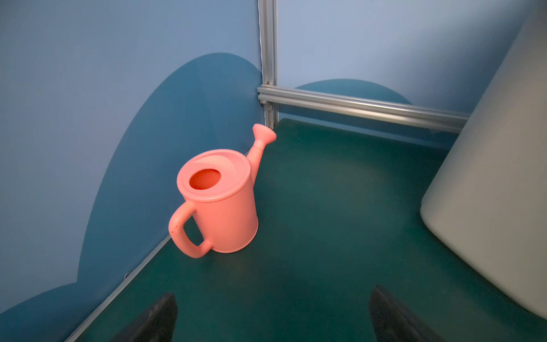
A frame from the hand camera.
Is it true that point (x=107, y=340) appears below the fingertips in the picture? yes
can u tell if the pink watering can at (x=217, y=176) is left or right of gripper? left
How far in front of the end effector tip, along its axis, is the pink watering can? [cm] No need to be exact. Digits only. 17
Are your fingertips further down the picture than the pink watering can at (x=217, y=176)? yes
